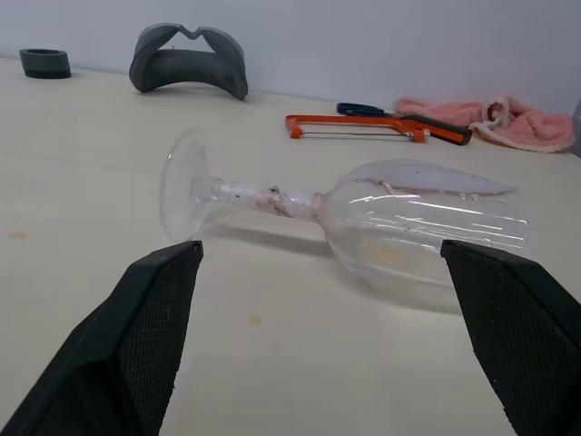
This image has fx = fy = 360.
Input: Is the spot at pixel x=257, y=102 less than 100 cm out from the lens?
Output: Yes
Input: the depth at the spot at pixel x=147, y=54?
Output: 49.3 cm
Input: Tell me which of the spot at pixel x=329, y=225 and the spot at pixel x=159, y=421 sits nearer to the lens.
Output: The spot at pixel x=159, y=421
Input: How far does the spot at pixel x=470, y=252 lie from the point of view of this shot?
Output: 9.0 cm
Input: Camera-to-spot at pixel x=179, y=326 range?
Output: 8.2 cm
